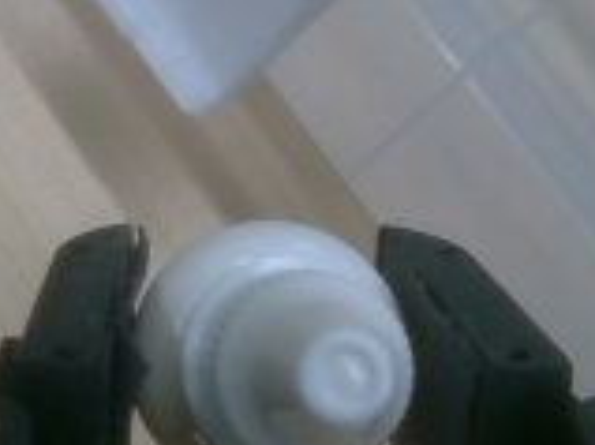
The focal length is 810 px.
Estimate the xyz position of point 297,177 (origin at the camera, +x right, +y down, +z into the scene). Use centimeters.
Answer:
(-0.1, -1.3, 23.1)

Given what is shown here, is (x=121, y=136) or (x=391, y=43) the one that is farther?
(x=391, y=43)

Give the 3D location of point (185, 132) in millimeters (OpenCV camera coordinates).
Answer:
(-32, -25, 226)

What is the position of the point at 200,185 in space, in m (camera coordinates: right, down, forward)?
(-0.027, -0.010, 0.224)

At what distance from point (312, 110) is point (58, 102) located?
0.072m

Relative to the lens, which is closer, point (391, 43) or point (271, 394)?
point (271, 394)

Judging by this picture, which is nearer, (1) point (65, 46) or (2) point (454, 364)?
(2) point (454, 364)

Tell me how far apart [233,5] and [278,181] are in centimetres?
7.2

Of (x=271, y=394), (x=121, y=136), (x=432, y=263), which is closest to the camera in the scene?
(x=271, y=394)

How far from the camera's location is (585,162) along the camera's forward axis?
0.253 m

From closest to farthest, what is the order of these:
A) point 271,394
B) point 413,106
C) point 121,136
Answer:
point 271,394, point 121,136, point 413,106

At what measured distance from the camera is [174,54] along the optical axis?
174 millimetres

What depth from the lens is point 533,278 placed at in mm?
242

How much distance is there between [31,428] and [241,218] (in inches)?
6.11

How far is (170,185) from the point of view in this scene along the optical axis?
0.728ft

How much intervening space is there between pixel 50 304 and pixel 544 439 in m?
0.050

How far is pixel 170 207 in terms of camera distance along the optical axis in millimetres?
221

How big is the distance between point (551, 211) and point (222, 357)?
18.9 centimetres

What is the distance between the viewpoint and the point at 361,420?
0.074 m

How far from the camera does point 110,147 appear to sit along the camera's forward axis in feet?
0.720

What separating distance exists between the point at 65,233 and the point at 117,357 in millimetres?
140

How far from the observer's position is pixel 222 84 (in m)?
0.171

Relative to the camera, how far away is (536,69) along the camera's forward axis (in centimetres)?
25.5
